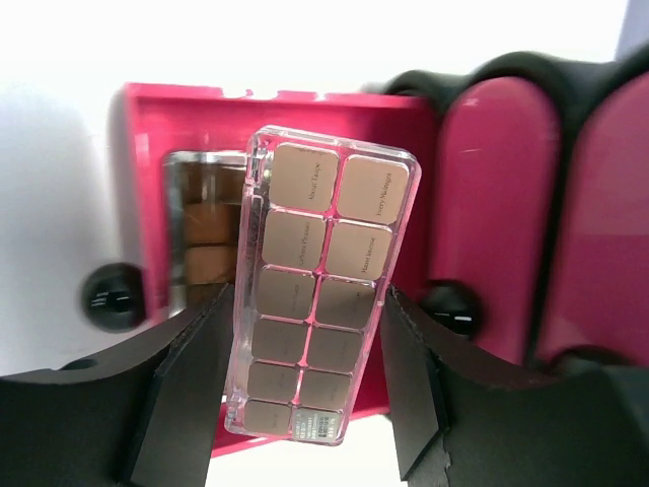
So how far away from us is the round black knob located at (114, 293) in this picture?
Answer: 158 millimetres
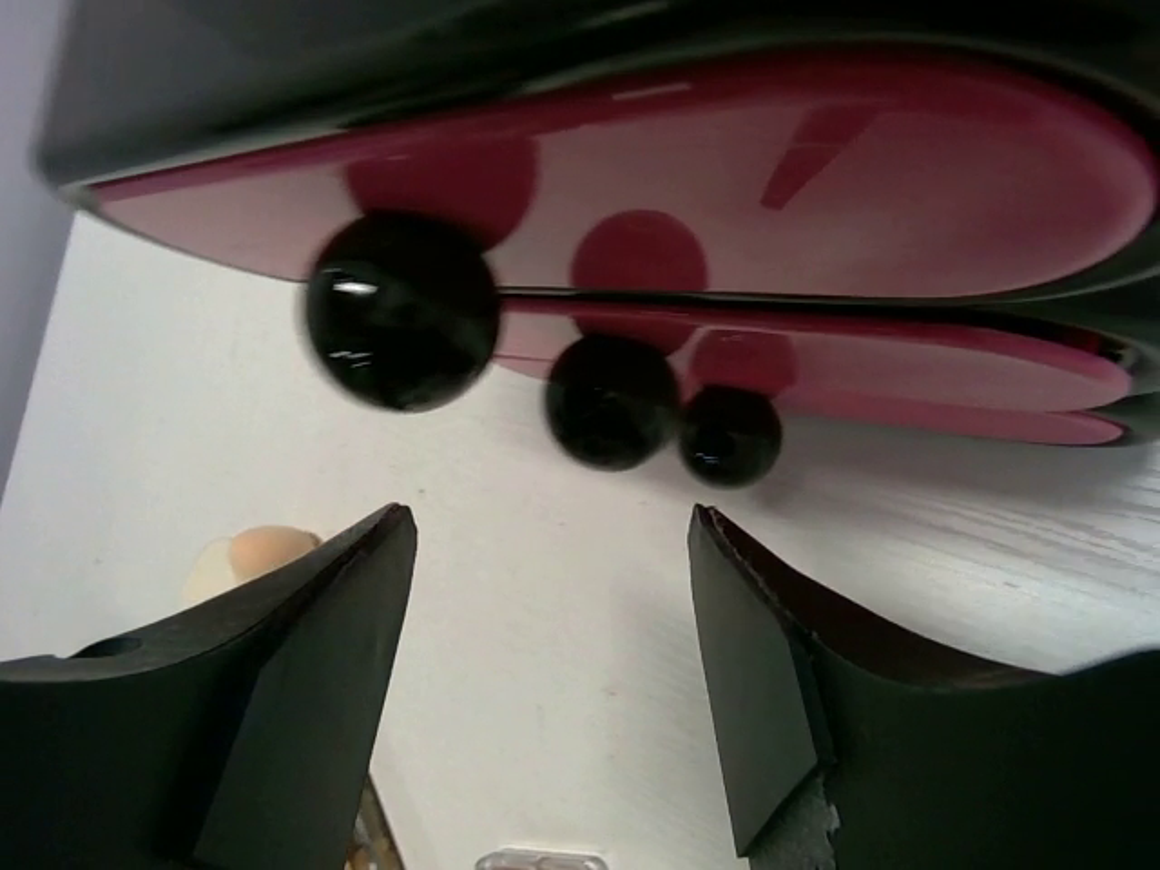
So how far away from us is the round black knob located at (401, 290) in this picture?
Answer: 97 millimetres
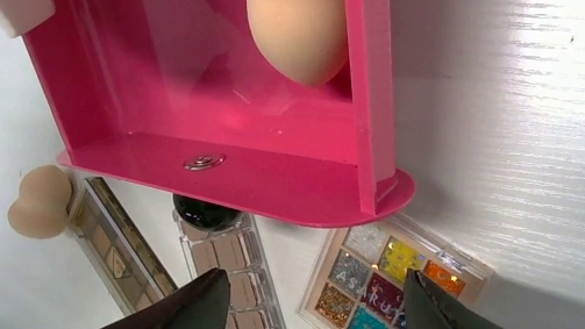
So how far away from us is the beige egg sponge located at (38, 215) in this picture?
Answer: 327 millimetres
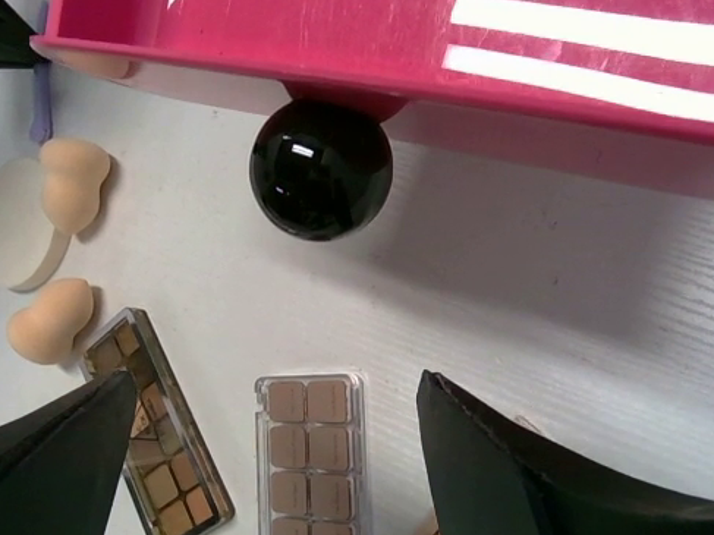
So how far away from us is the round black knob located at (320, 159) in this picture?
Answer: 114 millimetres
